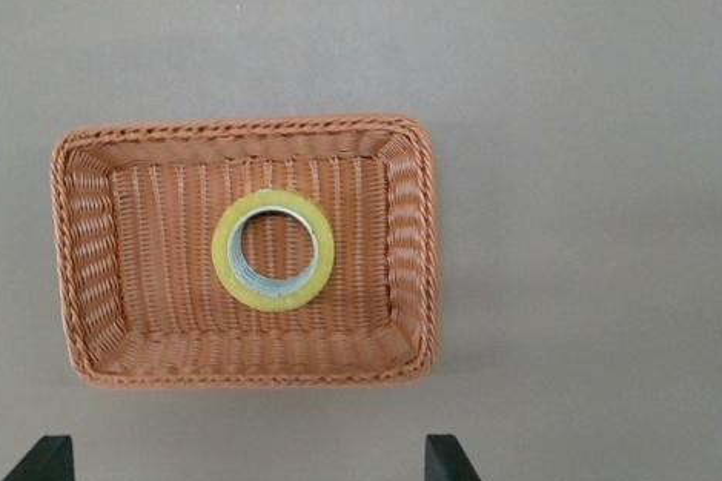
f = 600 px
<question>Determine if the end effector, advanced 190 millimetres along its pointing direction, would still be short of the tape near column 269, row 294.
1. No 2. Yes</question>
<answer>2</answer>
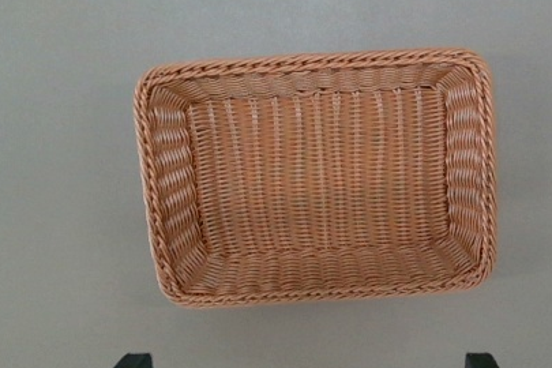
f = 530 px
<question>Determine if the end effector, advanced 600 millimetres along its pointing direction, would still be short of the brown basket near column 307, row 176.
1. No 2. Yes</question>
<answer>1</answer>
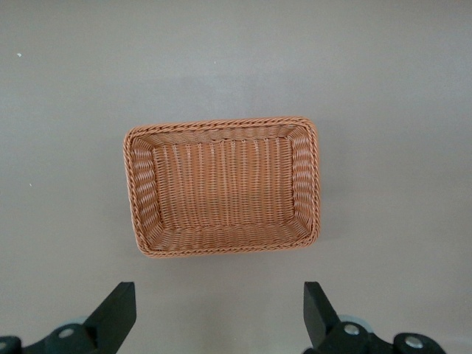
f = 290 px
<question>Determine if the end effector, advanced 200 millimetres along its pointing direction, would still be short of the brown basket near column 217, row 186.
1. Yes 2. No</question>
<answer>1</answer>
